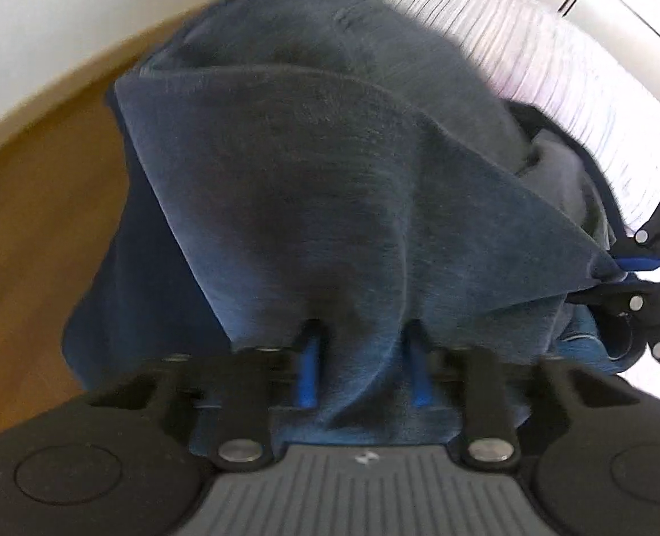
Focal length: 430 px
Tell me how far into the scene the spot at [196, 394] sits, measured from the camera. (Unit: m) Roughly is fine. 0.09 meters
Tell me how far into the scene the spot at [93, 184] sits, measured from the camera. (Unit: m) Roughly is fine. 0.89 meters
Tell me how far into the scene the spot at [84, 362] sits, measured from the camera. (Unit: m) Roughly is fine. 0.25 meters
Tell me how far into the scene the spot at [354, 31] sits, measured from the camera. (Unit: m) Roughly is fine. 0.17 meters
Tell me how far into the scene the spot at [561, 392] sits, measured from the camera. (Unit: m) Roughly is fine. 0.07 meters
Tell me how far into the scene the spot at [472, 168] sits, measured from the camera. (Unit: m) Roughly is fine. 0.15 meters
